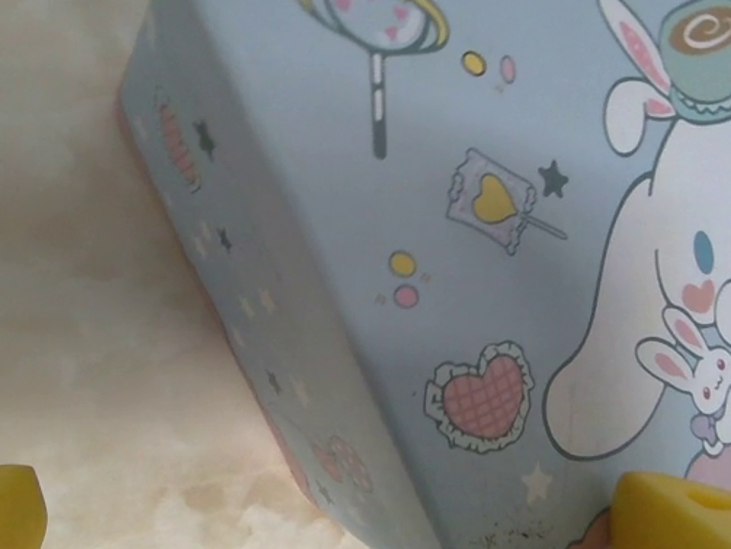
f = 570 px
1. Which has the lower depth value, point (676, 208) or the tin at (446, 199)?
the tin at (446, 199)
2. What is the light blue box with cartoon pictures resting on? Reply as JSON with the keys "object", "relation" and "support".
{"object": "light blue box with cartoon pictures", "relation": "on", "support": "beige mottled surface"}
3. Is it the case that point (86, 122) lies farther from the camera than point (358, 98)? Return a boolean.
true
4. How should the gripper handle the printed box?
Grip it gently by opposite sides and keep it level, so that it isn't dented and its printed surface isn't scratched.
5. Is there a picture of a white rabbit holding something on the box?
Yes, there is.
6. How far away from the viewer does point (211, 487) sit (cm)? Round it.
14 cm
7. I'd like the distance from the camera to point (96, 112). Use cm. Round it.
13 cm
